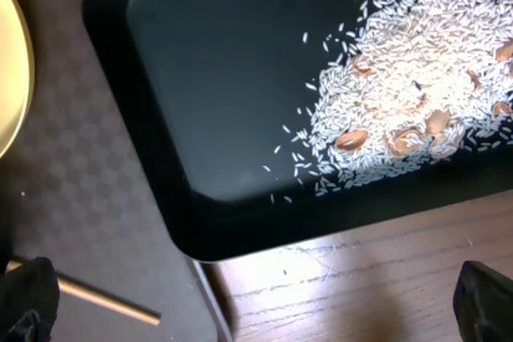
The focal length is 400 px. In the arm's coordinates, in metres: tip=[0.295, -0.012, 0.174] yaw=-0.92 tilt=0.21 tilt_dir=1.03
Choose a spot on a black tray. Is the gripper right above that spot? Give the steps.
Black tray: pixel (200, 10)
Going straight down, the gripper lands at: (273, 135)
Error right in the picture ≈ -0.047 m
Error up in the picture ≈ 0.081 m
Picture right, in the arm's axes = (cos(yaw), sin(yaw)) = (cos(-0.92), sin(-0.92)) = (0.606, -0.796)
Picture up, in the arm's axes = (-sin(yaw), cos(yaw)) = (0.796, 0.606)
Move = error right * picture right + error up * picture up = -0.047 * (0.606, -0.796) + 0.081 * (0.796, 0.606) = (0.036, 0.086) m
Target = tip + move = (0.295, -0.012) + (0.036, 0.086) = (0.331, 0.074) m
Length of the move = sqrt(0.036^2 + 0.086^2) = 0.093 m
Lined up (within 0.02 m)? 0.093 >= 0.02, so no
